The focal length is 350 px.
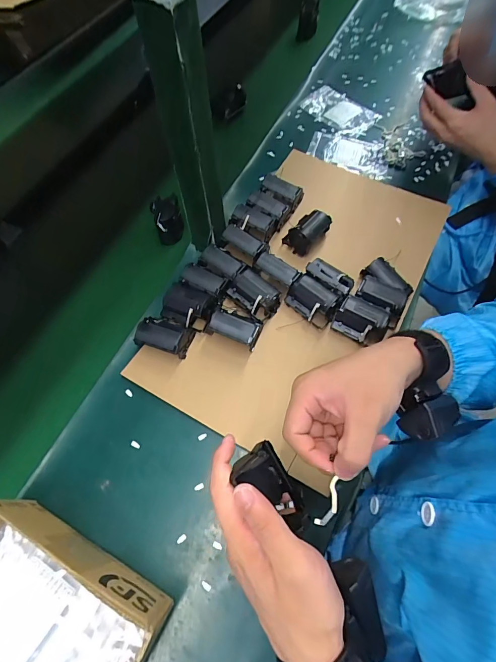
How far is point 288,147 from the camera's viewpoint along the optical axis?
26.84 inches

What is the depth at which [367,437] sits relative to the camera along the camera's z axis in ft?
0.871

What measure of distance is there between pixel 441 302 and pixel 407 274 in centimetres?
11.9

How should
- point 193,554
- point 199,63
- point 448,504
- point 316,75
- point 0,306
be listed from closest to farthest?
1. point 448,504
2. point 199,63
3. point 193,554
4. point 0,306
5. point 316,75

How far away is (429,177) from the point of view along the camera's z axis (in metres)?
0.629

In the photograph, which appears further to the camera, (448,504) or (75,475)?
(75,475)

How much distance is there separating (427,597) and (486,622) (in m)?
0.064

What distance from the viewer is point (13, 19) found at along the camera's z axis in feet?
2.604

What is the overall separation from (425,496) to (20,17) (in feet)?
3.851

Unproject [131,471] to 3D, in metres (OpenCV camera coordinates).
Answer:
(-0.141, 0.170, 0.426)

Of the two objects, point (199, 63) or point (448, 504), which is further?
point (199, 63)

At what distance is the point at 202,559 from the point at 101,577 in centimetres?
11.5

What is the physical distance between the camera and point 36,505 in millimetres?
390

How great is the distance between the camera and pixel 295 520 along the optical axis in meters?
0.300

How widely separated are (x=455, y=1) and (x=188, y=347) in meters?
1.023

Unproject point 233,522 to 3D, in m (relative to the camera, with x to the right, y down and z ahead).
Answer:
(-0.011, 0.140, 0.258)

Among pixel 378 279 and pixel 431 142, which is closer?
pixel 378 279

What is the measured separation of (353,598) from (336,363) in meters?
0.181

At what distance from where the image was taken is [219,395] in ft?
1.521

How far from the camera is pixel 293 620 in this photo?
0.752 feet

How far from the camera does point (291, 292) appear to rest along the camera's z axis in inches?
19.76

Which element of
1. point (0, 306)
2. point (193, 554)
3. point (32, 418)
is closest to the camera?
point (193, 554)

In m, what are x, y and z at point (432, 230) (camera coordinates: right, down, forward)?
(0.402, -0.219, 0.768)
